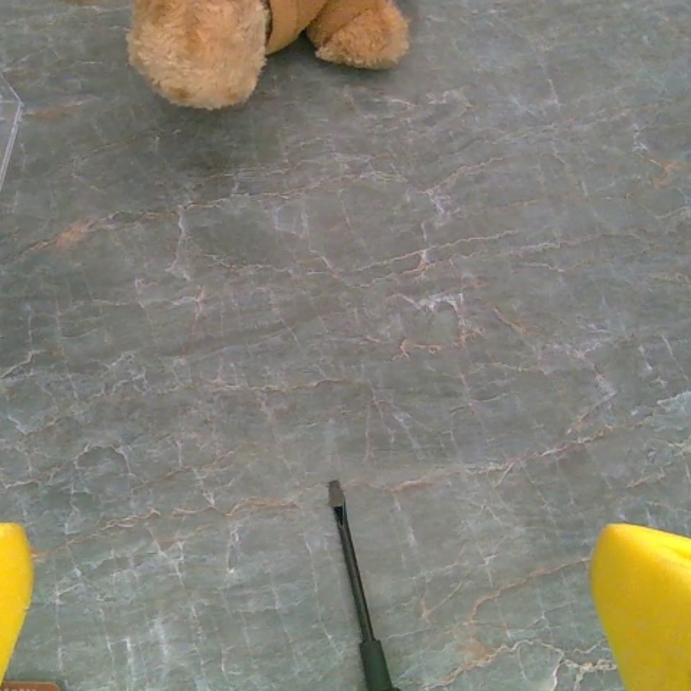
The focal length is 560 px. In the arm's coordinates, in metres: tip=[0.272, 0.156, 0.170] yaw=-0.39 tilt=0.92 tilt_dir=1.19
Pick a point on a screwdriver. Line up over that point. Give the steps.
Screwdriver: pixel (349, 576)
Going straight down, the gripper lands at: (316, 596)
Gap right in the picture: about 0.014 m
Gap up in the picture: about 0.008 m
Picture right, in the arm's axes = (cos(yaw), sin(yaw)) = (cos(-0.39), sin(-0.39)) = (0.925, -0.380)
Picture up, in the arm's axes = (-sin(yaw), cos(yaw)) = (0.380, 0.925)
Move = gap right * picture right + gap up * picture up = 0.014 * (0.925, -0.380) + 0.008 * (0.380, 0.925) = (0.016, 0.002) m
New position = tip + move = (0.272, 0.156) + (0.016, 0.002) = (0.288, 0.158) m
Length of the move = sqrt(0.016^2 + 0.002^2) = 0.016 m
Already lined up (within 0.02 m)? 0.016 < 0.02, so yes
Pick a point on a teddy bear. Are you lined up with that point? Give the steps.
Teddy bear: pixel (197, 51)
Going straight down, the gripper lands at: (316, 596)
Gap right in the picture: about -0.051 m
Gap up in the picture: about 0.213 m
Picture right, in the arm's axes = (cos(yaw), sin(yaw)) = (cos(-0.39), sin(-0.39)) = (0.925, -0.380)
Picture up, in the arm's axes = (-sin(yaw), cos(yaw)) = (0.380, 0.925)
Move = gap right * picture right + gap up * picture up = -0.051 * (0.925, -0.380) + 0.213 * (0.380, 0.925) = (0.034, 0.216) m
New position = tip + move = (0.272, 0.156) + (0.034, 0.216) = (0.306, 0.372) m
Length of the move = sqrt(0.034^2 + 0.216^2) = 0.219 m
Lined up (within 0.02 m)? 0.219 >= 0.02, so no
